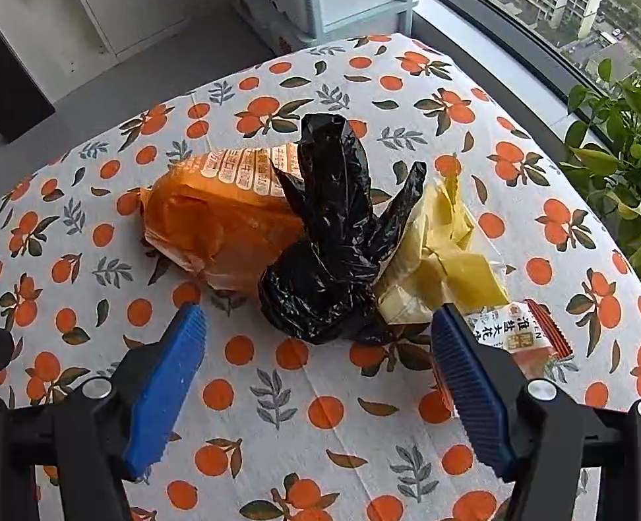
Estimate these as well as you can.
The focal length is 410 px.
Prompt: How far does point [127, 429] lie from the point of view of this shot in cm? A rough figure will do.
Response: 7 centimetres.

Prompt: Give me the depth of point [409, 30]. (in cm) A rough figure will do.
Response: 105 centimetres.

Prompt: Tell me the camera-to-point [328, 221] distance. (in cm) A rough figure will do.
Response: 19 centimetres.

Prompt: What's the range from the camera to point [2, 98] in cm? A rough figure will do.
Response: 111 centimetres.

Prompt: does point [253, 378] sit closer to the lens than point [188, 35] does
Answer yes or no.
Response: Yes.

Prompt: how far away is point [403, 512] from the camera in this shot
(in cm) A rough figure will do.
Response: 21 centimetres.

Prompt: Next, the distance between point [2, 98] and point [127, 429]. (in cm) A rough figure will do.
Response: 168 centimetres.

